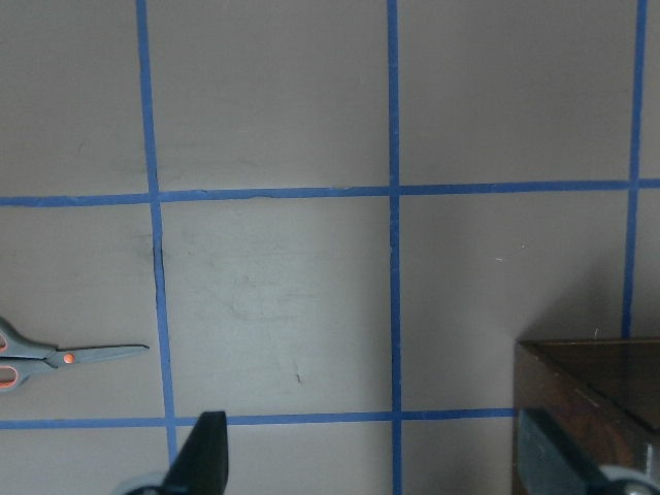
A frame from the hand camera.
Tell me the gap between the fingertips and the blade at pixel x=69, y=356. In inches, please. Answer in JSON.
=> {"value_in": 16.6}
